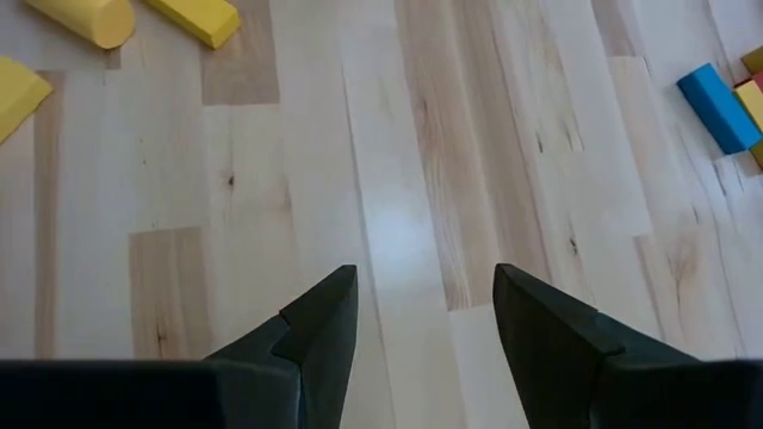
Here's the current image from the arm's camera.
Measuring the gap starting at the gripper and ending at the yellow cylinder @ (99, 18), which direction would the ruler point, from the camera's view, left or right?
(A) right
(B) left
(B)
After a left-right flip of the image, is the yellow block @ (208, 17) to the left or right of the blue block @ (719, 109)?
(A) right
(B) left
(A)
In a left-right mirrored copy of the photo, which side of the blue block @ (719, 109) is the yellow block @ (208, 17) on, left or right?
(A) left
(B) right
(B)
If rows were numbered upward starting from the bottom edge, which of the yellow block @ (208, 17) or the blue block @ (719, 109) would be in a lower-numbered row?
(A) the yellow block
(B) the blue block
(B)
